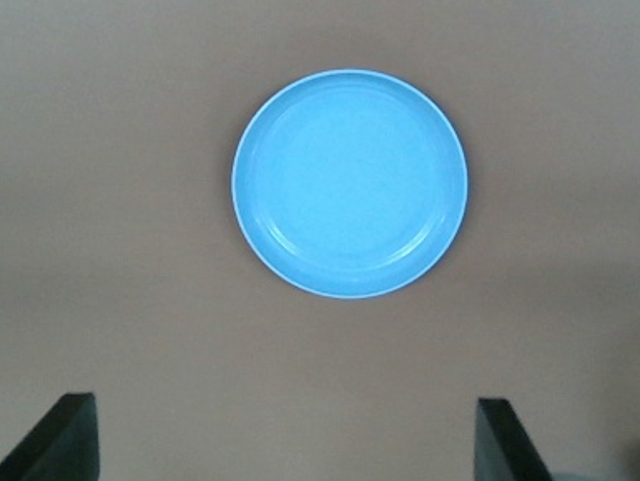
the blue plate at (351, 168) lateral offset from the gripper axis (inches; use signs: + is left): -1
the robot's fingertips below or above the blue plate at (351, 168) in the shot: below
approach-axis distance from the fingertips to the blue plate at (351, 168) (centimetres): 40
